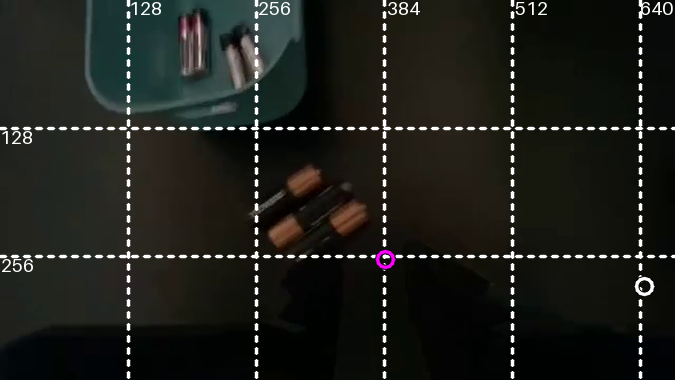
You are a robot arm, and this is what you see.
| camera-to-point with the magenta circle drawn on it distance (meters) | 0.184 |
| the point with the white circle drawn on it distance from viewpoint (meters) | 0.157 |
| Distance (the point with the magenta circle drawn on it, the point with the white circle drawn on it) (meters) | 0.121 |
